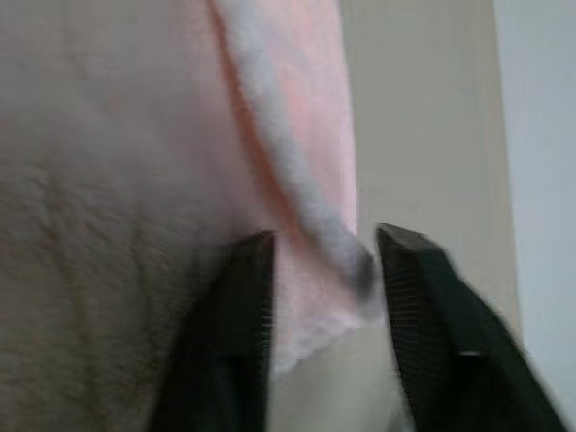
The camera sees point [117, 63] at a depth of 3 in.
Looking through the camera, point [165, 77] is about 3 in away.
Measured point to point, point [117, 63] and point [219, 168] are 1 in apart.
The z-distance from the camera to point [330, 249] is 4 in.
